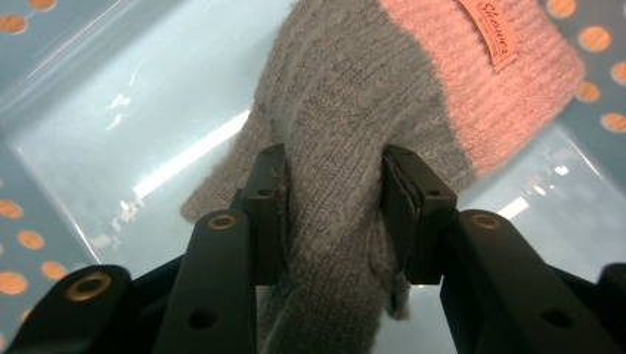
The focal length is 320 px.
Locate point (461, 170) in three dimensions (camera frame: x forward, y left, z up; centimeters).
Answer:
(10.7, -5.0, 0.2)

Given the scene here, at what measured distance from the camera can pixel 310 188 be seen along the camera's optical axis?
0.092 m

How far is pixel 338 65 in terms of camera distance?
0.314ft

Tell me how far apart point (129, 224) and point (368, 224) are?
111 mm

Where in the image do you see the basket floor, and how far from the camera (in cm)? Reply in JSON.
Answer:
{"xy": [139, 148], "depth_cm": 14.6}

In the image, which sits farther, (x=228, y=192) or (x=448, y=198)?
(x=228, y=192)

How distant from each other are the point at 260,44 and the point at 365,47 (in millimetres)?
69

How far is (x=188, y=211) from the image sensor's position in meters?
0.141

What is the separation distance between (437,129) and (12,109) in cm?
18.5

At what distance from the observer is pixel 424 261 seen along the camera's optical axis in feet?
0.262

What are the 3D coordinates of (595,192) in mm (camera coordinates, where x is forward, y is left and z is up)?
(134, -119, -6)

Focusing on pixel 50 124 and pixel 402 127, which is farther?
pixel 50 124

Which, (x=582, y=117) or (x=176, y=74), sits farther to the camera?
(x=176, y=74)

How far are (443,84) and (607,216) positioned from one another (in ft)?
0.327

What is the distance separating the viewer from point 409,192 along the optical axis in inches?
3.18

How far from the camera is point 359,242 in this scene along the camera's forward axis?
92mm

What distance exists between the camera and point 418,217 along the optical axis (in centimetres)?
7.6

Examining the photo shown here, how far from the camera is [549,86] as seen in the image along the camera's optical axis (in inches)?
4.57
